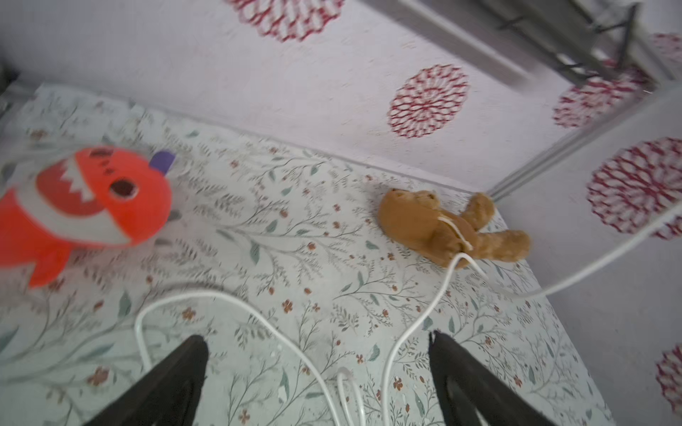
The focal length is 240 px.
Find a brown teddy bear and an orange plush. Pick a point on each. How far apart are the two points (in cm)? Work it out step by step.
Brown teddy bear: at (425, 221), depth ~ 43.9 cm
Orange plush: at (84, 196), depth ~ 22.2 cm
Offset in the image plane ~ 41.0 cm
Depth offset = 43.9 - 22.2 = 21.7 cm
Total distance = sqrt(offset in the image plane**2 + depth offset**2) = sqrt(41.0**2 + 21.7**2) = 46.4 cm
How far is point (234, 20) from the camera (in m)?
0.351
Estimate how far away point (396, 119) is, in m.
0.537
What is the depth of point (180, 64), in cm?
38.5
